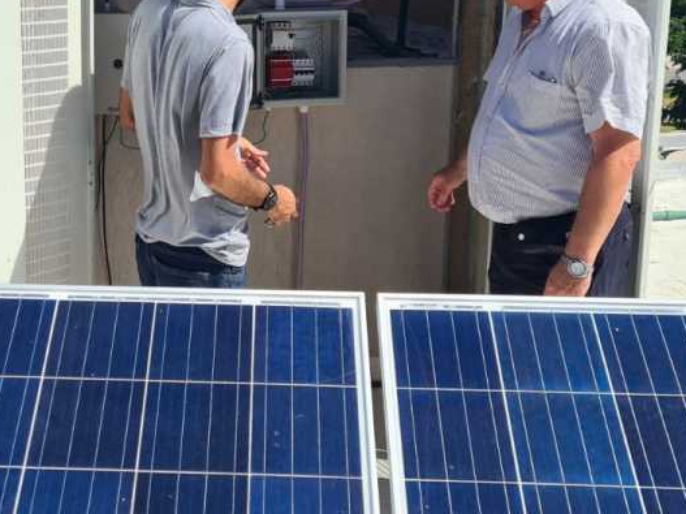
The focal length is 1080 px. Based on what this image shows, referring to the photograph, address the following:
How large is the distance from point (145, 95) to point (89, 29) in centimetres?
66

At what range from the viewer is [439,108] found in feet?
17.4

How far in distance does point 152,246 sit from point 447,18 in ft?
8.57

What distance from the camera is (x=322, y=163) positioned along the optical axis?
5.17 meters

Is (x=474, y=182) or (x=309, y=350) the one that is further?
(x=474, y=182)

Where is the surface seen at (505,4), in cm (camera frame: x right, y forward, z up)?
(71, 476, 111)

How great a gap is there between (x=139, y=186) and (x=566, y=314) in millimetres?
3000

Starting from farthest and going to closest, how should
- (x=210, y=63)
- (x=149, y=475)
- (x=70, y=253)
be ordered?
1. (x=70, y=253)
2. (x=210, y=63)
3. (x=149, y=475)

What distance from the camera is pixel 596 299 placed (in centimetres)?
216

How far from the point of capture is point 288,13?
447cm

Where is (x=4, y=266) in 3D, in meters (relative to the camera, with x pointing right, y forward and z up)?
(-1.14, 3.55, -0.04)

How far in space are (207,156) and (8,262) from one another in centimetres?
96

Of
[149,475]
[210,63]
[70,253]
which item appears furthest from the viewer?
[70,253]

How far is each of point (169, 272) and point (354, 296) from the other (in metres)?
1.34

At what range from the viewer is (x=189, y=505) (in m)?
1.82

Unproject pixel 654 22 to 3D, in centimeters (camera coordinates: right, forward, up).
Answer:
(102, 366, 78)

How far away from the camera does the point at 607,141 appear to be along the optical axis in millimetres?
3056

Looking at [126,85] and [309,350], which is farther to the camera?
[126,85]

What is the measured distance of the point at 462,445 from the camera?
6.43 ft

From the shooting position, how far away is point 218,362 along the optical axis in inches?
79.3

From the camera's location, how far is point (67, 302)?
208cm

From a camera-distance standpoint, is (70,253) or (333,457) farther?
(70,253)

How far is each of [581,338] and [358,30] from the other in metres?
3.61
